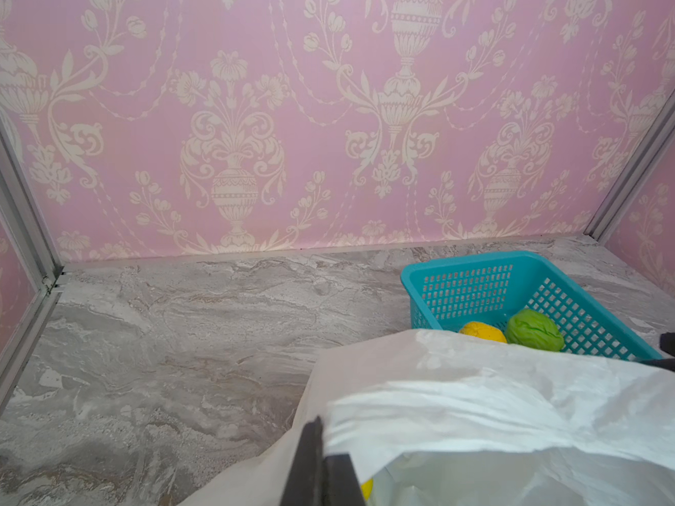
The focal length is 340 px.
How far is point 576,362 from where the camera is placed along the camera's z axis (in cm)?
14.4

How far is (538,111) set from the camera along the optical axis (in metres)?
0.662

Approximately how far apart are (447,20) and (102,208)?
624mm

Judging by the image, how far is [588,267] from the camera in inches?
29.80

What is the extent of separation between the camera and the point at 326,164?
24.20 inches

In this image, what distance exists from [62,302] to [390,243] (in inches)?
23.41

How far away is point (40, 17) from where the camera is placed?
404 millimetres

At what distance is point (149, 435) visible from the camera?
1.271 ft

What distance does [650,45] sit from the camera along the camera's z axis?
0.638 metres

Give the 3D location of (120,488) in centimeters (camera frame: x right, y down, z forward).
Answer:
(-22.1, 22.3, 34.7)

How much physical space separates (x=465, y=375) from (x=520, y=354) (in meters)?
0.033

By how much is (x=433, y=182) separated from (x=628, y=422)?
60.5cm

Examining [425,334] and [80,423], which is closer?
[425,334]

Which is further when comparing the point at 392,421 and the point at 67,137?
the point at 67,137

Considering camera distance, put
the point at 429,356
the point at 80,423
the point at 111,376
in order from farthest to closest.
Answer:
the point at 111,376
the point at 80,423
the point at 429,356

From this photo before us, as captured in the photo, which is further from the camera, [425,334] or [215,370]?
[215,370]

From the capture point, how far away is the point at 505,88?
617 mm

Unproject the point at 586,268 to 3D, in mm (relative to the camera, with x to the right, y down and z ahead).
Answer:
(529, 30, 756)

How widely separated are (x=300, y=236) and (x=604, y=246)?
0.776m

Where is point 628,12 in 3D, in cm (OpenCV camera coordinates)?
(49.5, -38.2, 59.3)

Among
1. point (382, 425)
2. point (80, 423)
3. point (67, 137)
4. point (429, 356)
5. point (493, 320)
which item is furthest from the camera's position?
point (493, 320)

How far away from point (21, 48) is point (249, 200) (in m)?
0.353

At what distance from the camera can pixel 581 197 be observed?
83.0cm
